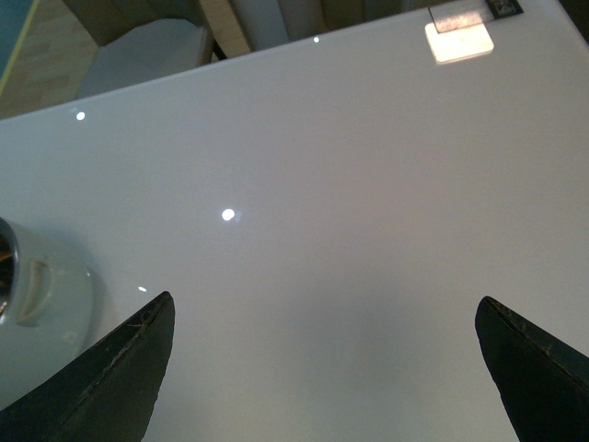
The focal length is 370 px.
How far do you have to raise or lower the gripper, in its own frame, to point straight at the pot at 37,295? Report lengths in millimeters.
206 down
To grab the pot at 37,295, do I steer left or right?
left
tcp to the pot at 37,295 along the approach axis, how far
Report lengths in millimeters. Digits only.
241
